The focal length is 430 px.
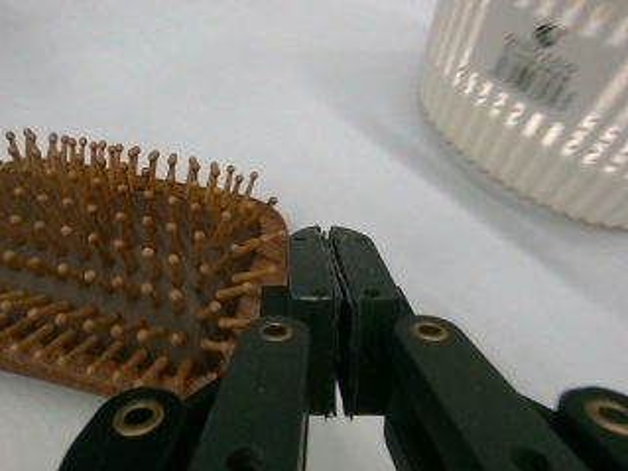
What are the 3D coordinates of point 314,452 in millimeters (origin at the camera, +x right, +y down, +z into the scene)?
(0, 64, 127)

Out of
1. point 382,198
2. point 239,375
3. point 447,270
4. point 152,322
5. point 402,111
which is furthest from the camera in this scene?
point 402,111

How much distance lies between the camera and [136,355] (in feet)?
0.33

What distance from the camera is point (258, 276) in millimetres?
129

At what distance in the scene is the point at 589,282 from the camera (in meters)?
0.17

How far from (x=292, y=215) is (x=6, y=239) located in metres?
0.10

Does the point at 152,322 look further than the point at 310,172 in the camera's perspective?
No

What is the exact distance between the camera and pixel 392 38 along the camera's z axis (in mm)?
277

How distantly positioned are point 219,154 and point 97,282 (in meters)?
0.10

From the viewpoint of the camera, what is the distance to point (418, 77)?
25.2 cm

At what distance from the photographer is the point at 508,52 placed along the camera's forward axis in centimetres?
16.2

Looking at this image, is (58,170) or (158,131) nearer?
(58,170)

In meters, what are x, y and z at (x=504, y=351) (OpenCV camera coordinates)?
(0.066, 0.040, 0.153)

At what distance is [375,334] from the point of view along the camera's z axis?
0.250 feet

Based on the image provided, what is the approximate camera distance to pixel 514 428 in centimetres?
5.1

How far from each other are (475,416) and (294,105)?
19.9 centimetres

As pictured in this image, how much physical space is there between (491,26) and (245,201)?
0.11 meters

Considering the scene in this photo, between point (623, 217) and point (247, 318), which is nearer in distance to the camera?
point (247, 318)

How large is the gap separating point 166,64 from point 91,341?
7.38 inches

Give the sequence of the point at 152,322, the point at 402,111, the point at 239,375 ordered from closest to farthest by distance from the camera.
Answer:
the point at 239,375 < the point at 152,322 < the point at 402,111

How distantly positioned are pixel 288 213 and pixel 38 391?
0.357ft

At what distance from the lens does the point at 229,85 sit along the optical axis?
233 millimetres

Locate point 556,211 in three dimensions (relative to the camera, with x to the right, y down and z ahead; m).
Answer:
(0.104, -0.010, 0.191)
